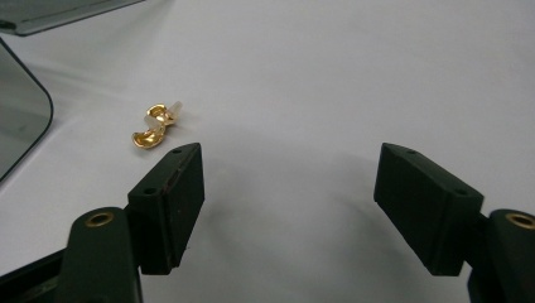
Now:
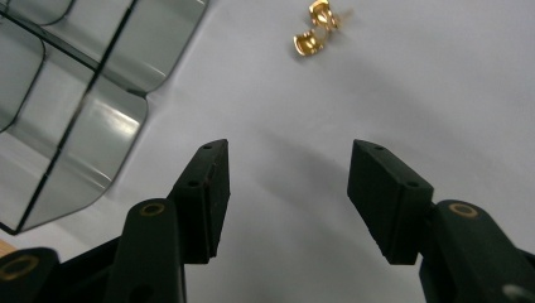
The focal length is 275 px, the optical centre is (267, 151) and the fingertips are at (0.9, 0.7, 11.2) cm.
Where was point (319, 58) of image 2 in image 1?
[160, 148]
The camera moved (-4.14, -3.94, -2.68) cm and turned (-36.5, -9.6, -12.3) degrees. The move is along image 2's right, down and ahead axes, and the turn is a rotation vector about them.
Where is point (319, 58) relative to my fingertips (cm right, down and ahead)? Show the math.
In image 1: (160, 148)
Lens distortion: small
Corrected for the turn = (160, 148) rotated by (36.5, 9.6, 12.3) degrees = (215, -76)
Shift in y = -76 − 58 = -134 px
Pixels from centre = -76 − 151 = -227 px
Depth = (focal length × move down − pixels from centre × move ahead) / shift = (275 × (-3.94) − (-227) × (-2.68)) / (-134) = (-1083.5 − 608.36) / (-134) = -1691.86 / (-134) = 12.6 cm
Right of the camera = (x − centre x) × depth / focal length = (319 − 267) × 12.6 / 275 = 2.4 cm
Down from the camera = (y − centre y) × depth / focal length = (58 − 151) × 12.6 / 275 = -4.3 cm
From the fingertips = (right, down, depth) − fingertips = (2.4, -4.3, 12.6) − (0.9, 0.7, 11.2) = (1.5, -5.0, 1.4) cm
Between the fingers? no
